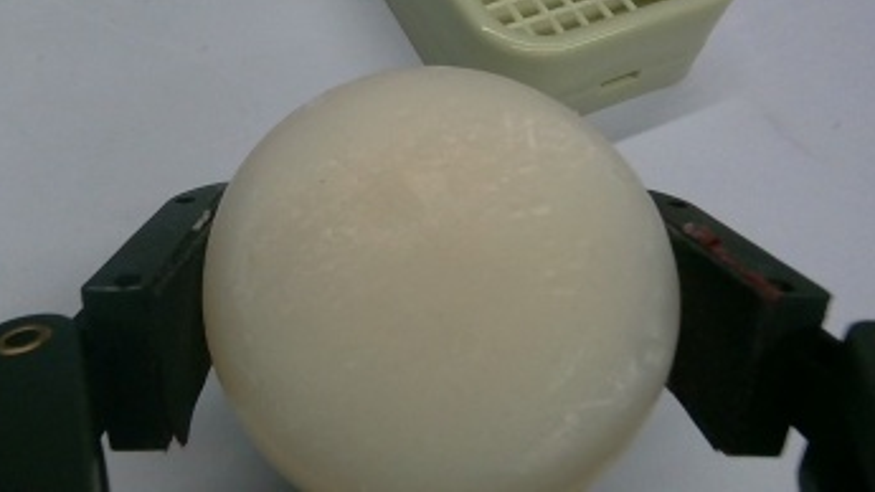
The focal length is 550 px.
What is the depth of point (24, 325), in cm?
6.5
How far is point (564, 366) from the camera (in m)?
0.063
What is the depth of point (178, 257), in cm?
7.4
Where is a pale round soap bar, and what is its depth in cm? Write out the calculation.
Location: (440, 277)
Edges: (206, 280), (675, 280)
Size in the image = 675 - 206 = 469 px
True size ≈ 6.1 cm
Depth = focal length · true size / size in the image = 550 · 6.1 / 469 = 7.2 cm
